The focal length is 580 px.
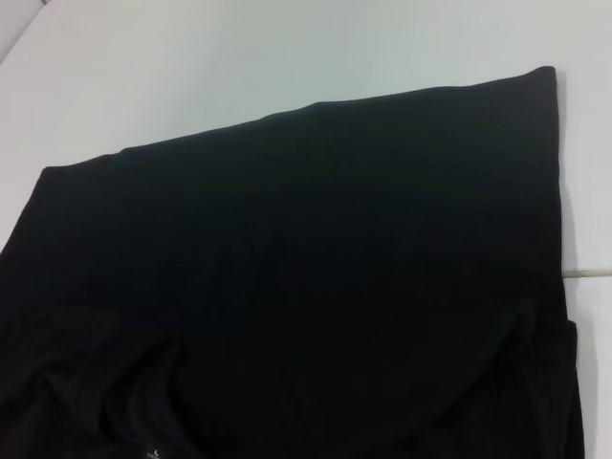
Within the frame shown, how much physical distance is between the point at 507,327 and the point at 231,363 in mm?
182

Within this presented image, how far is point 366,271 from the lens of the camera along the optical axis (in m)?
0.399

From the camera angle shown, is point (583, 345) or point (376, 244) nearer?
point (583, 345)

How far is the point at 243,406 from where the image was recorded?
1.226 feet

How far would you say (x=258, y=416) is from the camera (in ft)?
1.197

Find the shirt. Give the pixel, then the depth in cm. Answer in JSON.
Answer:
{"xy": [307, 287], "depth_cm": 41.2}

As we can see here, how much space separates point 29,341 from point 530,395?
40.7cm

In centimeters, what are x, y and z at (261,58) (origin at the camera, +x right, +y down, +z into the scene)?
(-5.6, -18.8, 63.7)

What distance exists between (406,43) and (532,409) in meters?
0.364

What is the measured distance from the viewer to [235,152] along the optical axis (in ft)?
1.775

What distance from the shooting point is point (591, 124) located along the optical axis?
1.325 feet

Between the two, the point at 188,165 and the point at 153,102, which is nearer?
the point at 188,165

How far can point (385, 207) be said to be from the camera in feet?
1.395

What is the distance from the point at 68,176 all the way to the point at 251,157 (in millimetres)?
238

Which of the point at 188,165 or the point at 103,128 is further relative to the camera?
the point at 103,128

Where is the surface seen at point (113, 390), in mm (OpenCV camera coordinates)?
(-145, 117, 427)

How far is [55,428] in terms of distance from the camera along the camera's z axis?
0.429m

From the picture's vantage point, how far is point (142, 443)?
389 mm
